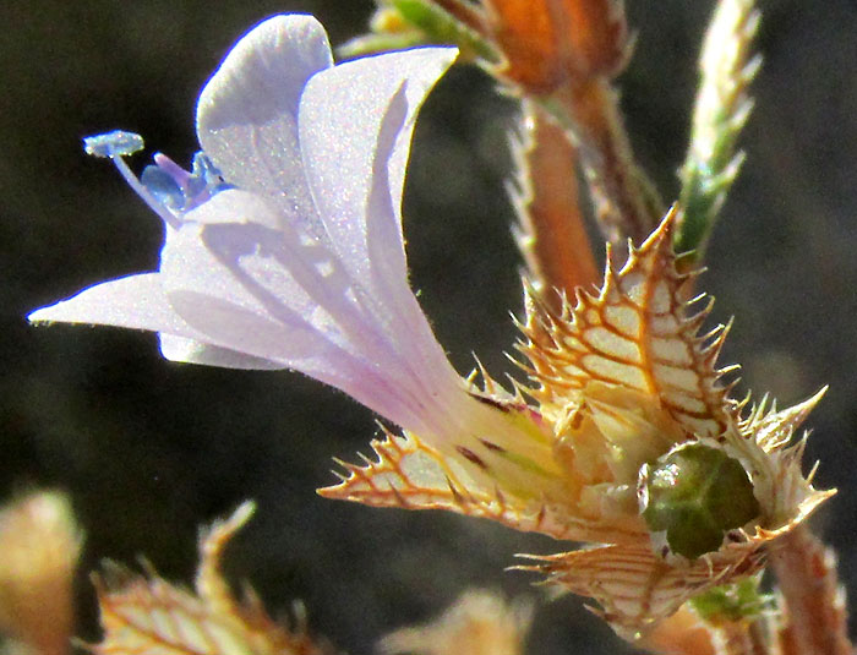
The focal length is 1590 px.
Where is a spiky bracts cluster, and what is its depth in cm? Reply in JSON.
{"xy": [609, 446], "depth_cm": 3.7}
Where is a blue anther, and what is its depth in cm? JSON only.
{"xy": [113, 143], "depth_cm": 4.0}
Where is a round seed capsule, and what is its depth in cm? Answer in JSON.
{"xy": [698, 498], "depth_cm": 3.5}
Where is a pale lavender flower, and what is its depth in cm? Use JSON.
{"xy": [290, 228], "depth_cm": 3.6}
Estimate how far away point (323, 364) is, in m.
0.037
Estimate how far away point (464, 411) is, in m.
0.037
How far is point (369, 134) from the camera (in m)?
0.035
